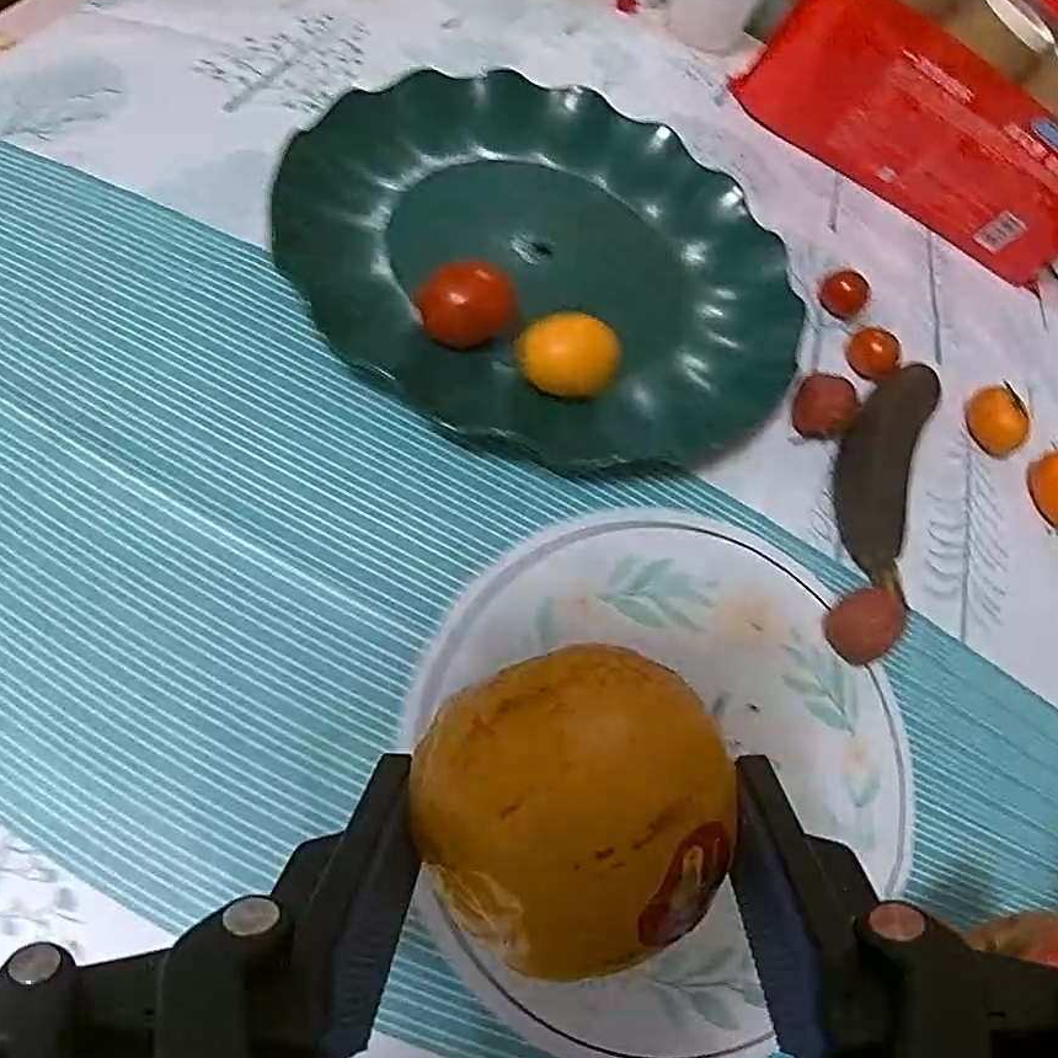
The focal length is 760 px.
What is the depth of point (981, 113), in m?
0.365
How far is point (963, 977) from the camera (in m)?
0.060
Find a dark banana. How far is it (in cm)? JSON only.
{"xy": [880, 464], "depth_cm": 30.2}
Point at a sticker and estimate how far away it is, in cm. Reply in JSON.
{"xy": [687, 885], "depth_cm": 9.3}
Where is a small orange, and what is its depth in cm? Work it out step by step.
Location: (567, 351)
Endpoints: (514, 356), (620, 356)
Size in the image = 620 − 514 = 106 px
Actual size ≈ 3.9 cm
Depth = focal length × actual size ÷ size in the image = 760 × 3.9 ÷ 106 = 28.0 cm
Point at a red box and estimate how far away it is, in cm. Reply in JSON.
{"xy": [923, 118], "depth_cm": 38.6}
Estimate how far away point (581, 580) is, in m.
0.263
